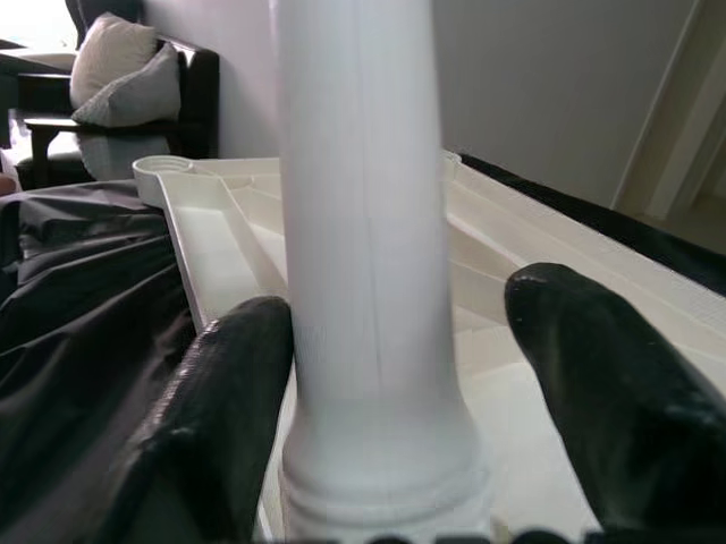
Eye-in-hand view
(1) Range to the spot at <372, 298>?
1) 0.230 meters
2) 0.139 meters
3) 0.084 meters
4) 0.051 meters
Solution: 3
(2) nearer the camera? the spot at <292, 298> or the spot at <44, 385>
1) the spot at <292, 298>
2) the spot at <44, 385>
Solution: 1
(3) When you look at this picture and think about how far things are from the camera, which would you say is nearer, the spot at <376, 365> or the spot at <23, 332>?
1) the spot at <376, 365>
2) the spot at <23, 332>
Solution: 1
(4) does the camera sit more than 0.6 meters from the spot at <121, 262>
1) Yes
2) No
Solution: 2
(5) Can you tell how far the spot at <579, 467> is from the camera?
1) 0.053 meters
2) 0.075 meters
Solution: 2
